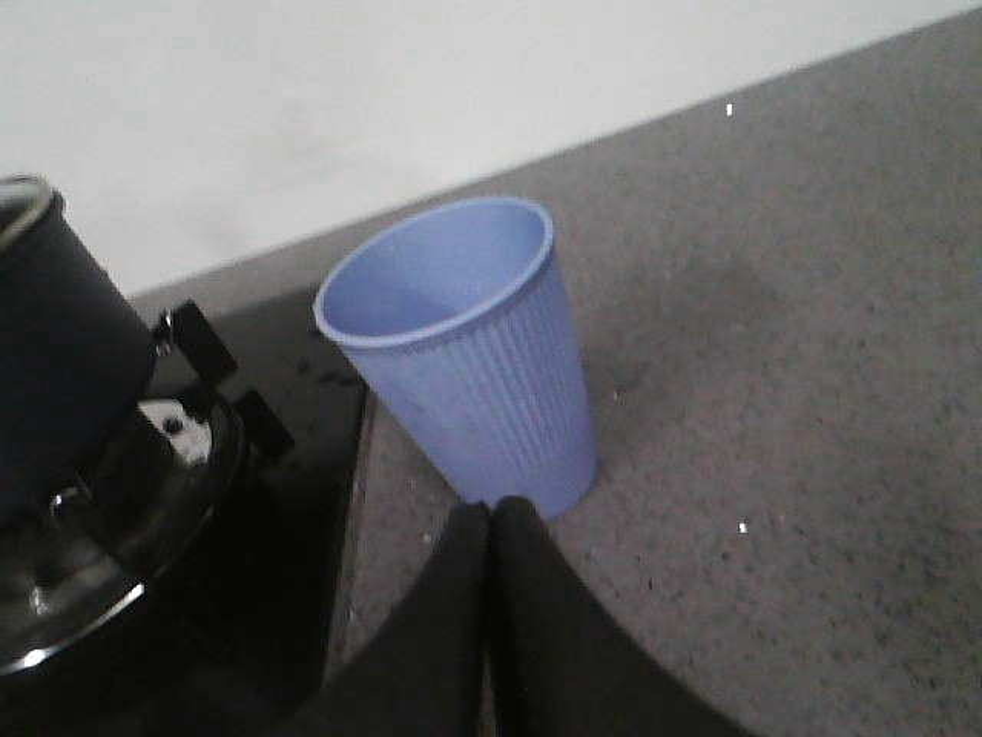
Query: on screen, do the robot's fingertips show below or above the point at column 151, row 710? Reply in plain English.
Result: The robot's fingertips appear above the point at column 151, row 710 in the photo.
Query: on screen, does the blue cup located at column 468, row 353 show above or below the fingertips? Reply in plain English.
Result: In the photo, the blue cup located at column 468, row 353 is above the fingertips.
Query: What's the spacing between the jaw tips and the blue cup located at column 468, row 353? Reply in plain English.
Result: 10.9 cm from the fingertips.
